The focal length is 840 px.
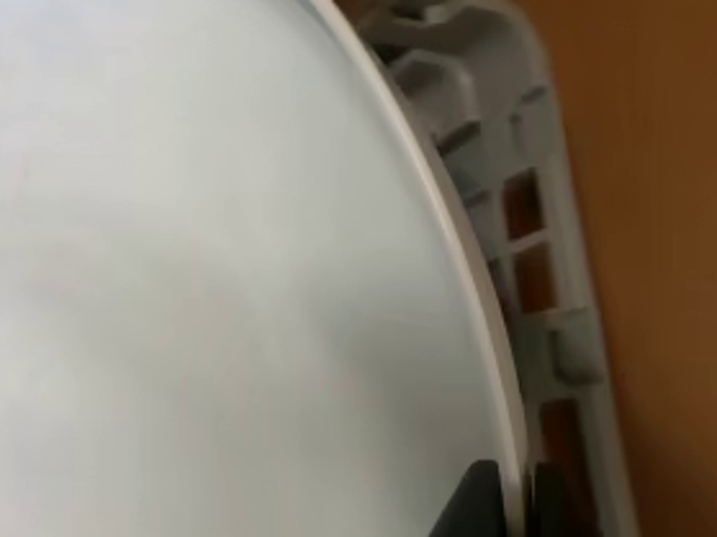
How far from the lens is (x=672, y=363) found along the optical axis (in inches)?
14.02

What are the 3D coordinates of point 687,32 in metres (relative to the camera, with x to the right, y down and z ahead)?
(0.151, -0.109, 0.359)

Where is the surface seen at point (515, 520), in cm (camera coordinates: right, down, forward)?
(1.6, 2.5, 8.5)

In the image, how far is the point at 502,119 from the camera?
0.358 m

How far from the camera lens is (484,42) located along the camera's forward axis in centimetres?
35.4

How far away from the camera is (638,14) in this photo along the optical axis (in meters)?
0.385

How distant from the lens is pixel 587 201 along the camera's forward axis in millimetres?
406

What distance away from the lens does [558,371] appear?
1.112 feet

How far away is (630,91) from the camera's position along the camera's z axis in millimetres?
386

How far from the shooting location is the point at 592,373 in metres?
0.330

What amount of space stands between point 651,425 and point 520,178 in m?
0.126

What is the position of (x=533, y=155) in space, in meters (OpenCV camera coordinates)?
(0.075, -0.048, 0.348)

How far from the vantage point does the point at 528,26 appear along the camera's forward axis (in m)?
0.343
